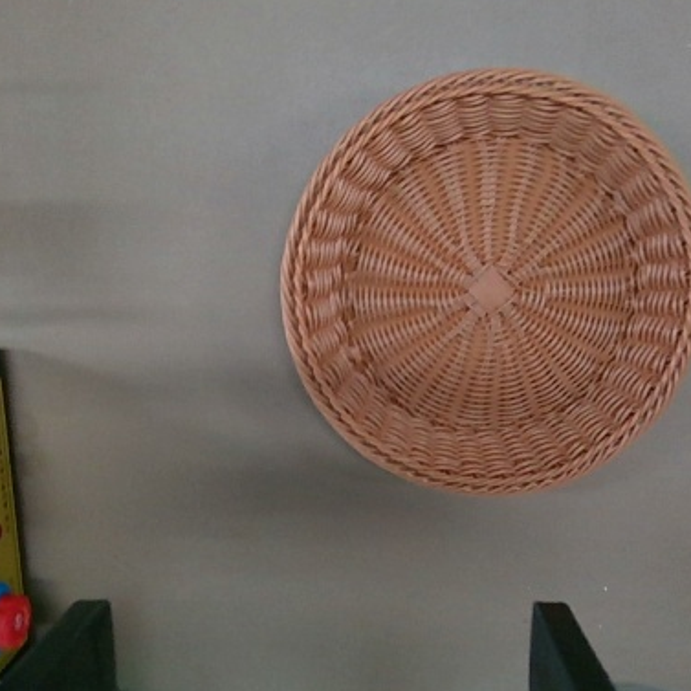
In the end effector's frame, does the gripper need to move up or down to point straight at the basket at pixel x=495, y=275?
Up

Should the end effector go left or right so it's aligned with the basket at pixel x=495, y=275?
Right

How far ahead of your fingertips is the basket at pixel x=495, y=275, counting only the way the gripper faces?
0.390 m

